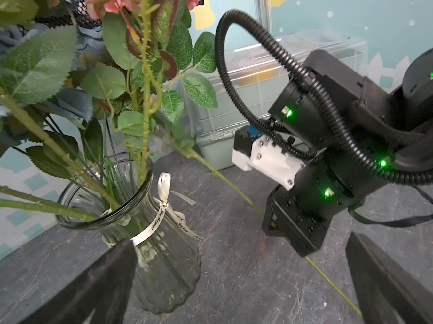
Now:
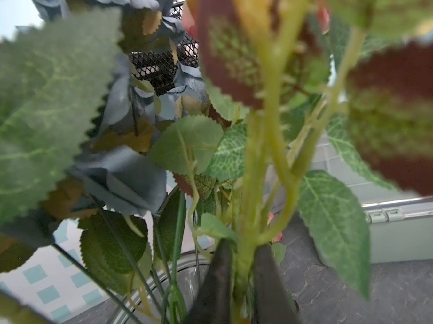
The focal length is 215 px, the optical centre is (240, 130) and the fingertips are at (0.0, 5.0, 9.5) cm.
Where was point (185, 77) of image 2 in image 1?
[84, 37]
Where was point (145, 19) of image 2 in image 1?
out of view
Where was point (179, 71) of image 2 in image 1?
[78, 32]
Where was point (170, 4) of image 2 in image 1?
out of view
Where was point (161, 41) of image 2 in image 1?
[60, 8]
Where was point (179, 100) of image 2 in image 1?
[82, 55]
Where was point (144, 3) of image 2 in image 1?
out of view
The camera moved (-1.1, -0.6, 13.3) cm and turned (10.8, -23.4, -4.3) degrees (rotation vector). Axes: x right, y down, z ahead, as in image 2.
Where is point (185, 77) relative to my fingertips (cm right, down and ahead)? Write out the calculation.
In image 1: (84, 37)
Lens distortion: small, but non-square pixels can throw off triangulation
Depth ≈ 22.0 cm
Right of the camera ≈ -5.6 cm
Down from the camera ≈ -5.1 cm
From the fingertips = (right, down, depth) - fingertips = (-5.6, -5.1, 22.0) - (0.0, 5.0, 9.5) = (-5.6, -10.1, 12.5) cm
Between the fingers? no
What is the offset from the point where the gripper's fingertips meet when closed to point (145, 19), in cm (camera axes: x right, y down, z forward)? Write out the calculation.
In image 1: out of view, so can't triangulate
Depth ≈ 14.5 cm
Right of the camera ≈ -6.4 cm
Down from the camera ≈ -7.0 cm
From the fingertips = (right, down, depth) - fingertips = (-6.4, -7.0, 14.5) - (0.0, 5.0, 9.5) = (-6.4, -12.0, 5.0) cm
Between the fingers? no
